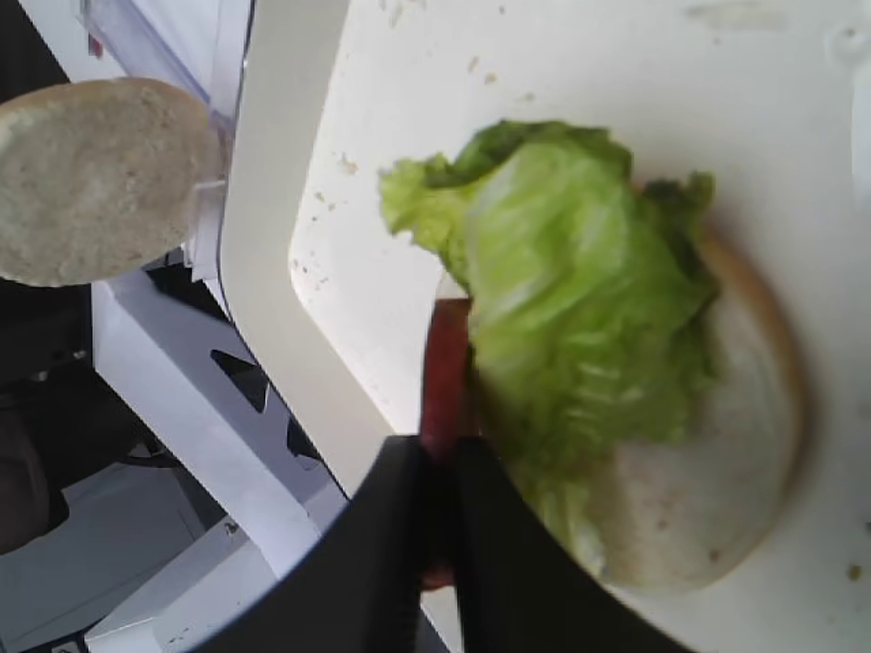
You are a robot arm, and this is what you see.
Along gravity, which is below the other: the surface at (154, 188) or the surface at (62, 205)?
The surface at (154, 188).
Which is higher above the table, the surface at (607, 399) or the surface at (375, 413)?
The surface at (607, 399).
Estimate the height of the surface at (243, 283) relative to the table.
0.017 m.
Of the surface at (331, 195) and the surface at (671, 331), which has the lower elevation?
The surface at (331, 195).
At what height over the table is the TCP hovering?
0.055 m.
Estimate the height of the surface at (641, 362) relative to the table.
0.029 m.
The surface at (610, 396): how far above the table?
0.030 m.
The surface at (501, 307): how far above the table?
0.041 m.
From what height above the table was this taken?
0.119 m.
